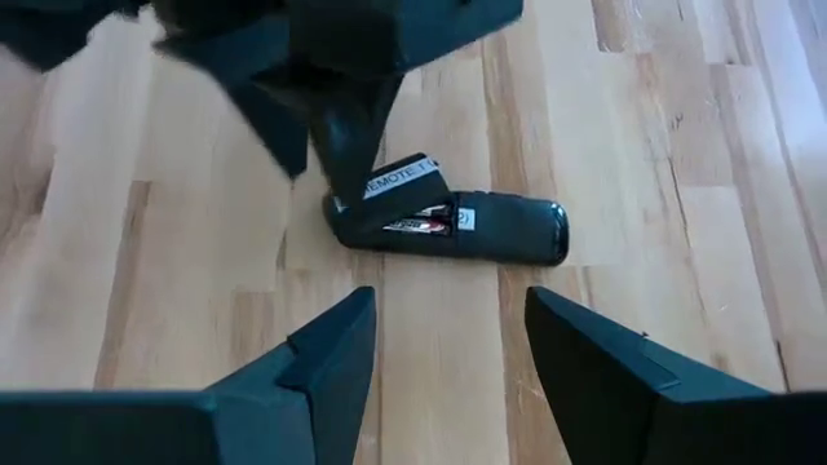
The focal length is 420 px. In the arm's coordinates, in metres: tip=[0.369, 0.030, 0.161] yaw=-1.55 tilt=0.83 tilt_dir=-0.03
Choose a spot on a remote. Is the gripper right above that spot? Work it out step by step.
Remote: at (446, 225)
Spot straight below the gripper: (422, 386)
Gap right in the image ≈ 0.012 m
Gap up in the image ≈ 0.084 m
Image right, in the arm's axes = (cos(yaw), sin(yaw)) = (cos(-1.55), sin(-1.55)) = (0.021, -1.000)
Image up, in the arm's axes = (-sin(yaw), cos(yaw)) = (1.000, 0.021)
Move = gap right × image right + gap up × image up = 0.012 × (0.021, -1.000) + 0.084 × (1.000, 0.021) = (0.084, -0.010) m
Target = tip + move = (0.369, 0.030) + (0.084, -0.010) = (0.453, 0.020) m
Length of the move = √(0.084² + (-0.010)²) = 0.085 m
Lined up (within 0.02 m)? 0.085 ≥ 0.02, so no
